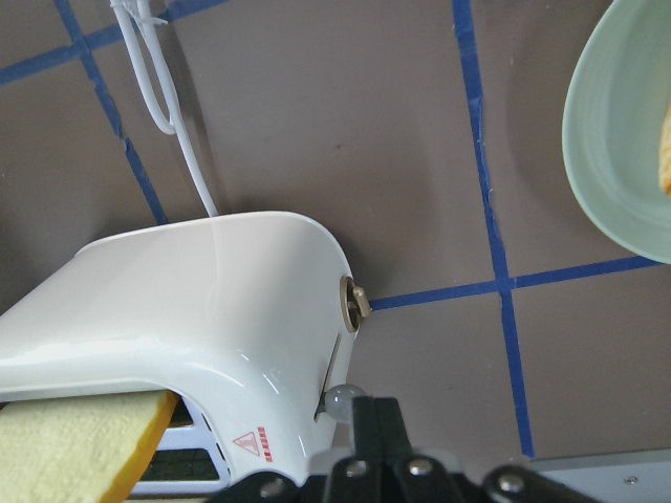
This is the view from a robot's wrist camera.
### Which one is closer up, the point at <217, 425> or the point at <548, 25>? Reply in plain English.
The point at <217, 425> is nearer the lens.

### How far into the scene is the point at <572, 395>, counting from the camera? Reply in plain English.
About 39.6 cm from the camera.

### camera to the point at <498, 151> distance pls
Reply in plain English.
It's 31.6 cm away.

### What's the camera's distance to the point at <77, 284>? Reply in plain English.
The point at <77, 284> sits about 30.9 cm away.

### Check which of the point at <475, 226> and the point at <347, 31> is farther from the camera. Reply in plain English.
The point at <475, 226> lies farther out.

